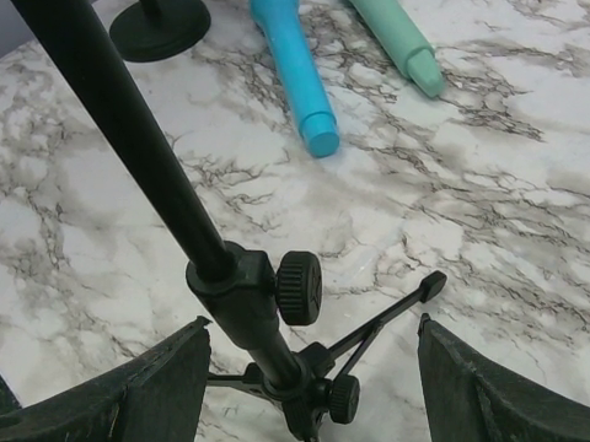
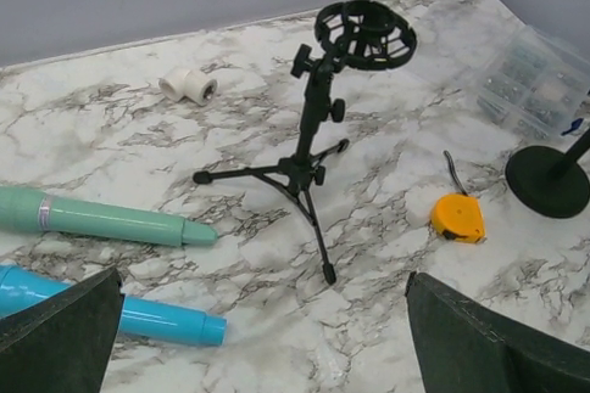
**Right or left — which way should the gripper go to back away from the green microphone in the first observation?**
left

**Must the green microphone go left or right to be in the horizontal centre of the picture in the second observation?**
right

